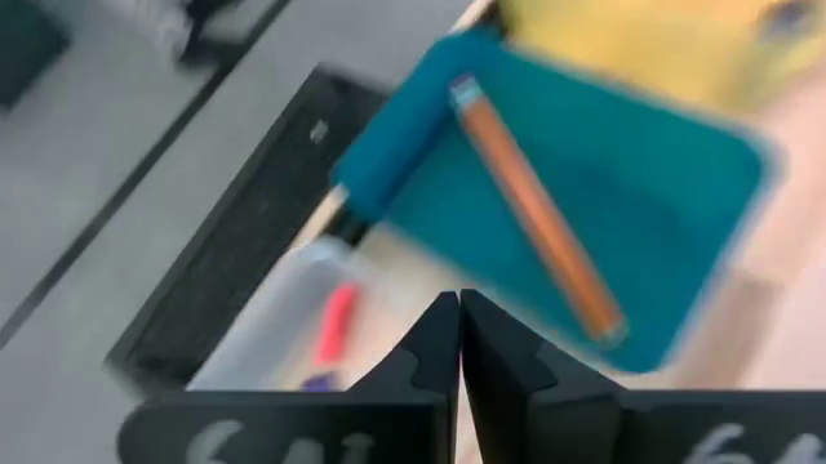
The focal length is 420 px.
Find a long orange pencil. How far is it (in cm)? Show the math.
Pixel: (560, 250)
Opposite edges: (454, 84), (618, 342)
Span in pixels = √((618 - 454)² + (342 - 84)²) = 306 px
Real span ≈ 18.4 cm
Depth = focal length · real span / span in pixels = 420 · 18.4 / 306 = 25.3 cm
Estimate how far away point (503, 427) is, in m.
0.07
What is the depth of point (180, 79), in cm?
163.0
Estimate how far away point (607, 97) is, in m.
0.22
